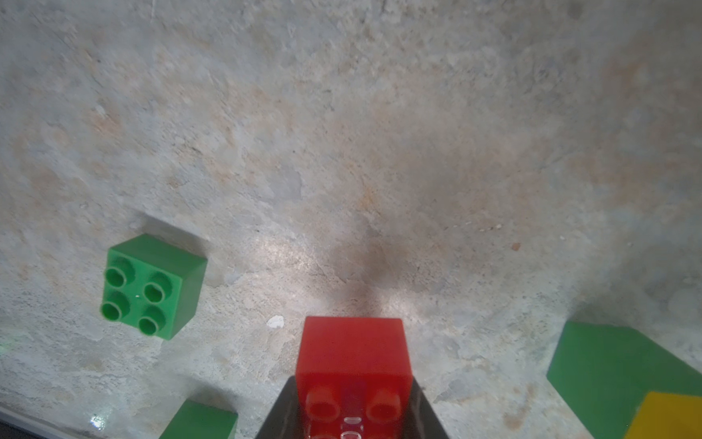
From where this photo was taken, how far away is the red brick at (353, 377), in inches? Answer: about 2.9 in
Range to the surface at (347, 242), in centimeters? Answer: about 12.5 cm
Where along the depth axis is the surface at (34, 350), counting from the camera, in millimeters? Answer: about 152 mm
